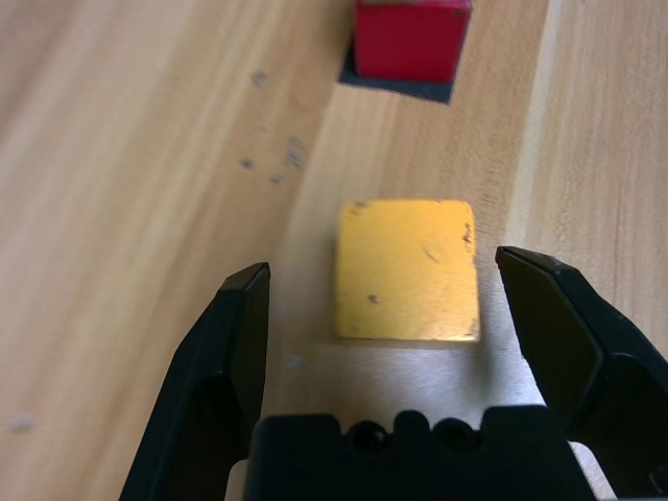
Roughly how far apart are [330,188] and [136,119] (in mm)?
92

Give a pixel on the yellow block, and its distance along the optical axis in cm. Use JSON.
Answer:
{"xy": [406, 269], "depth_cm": 11.6}

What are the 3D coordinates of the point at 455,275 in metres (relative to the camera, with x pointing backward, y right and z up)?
(-0.115, 0.034, -0.006)

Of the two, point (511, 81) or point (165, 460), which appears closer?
point (165, 460)

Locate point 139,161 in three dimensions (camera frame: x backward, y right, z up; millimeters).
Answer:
(-174, -82, 39)

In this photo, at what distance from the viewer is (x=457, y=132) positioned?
16.9 centimetres

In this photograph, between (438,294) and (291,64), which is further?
(291,64)

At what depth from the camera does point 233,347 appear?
0.083 m

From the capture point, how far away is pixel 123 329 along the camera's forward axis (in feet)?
0.507

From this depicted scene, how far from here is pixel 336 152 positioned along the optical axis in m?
0.170

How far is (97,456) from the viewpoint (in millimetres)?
142

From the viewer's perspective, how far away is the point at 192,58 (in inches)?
7.37

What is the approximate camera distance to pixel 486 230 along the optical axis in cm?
15.7

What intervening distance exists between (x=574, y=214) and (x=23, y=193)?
0.224 meters

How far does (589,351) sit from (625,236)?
0.099 meters

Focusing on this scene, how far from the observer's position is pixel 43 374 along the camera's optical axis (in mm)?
151

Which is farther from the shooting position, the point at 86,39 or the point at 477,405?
the point at 86,39

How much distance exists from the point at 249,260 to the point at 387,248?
0.063 metres
